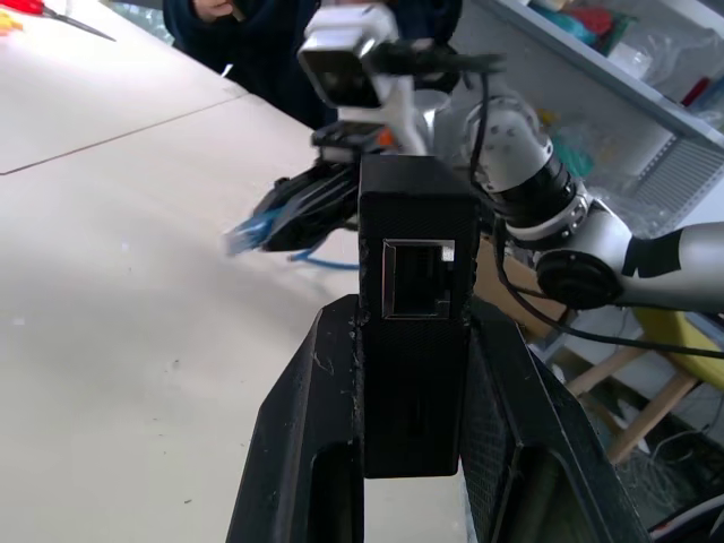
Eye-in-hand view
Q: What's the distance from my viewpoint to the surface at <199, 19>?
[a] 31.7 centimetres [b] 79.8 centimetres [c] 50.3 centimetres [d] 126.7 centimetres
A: [b] 79.8 centimetres
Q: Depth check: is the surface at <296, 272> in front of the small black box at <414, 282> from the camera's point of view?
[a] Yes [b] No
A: [b] No
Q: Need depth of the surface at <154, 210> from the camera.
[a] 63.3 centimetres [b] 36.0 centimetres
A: [b] 36.0 centimetres
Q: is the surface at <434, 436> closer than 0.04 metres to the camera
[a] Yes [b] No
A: [b] No
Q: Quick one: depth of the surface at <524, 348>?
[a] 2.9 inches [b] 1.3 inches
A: [a] 2.9 inches
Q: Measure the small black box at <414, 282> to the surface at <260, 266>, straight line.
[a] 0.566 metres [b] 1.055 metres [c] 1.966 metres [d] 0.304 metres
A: [d] 0.304 metres
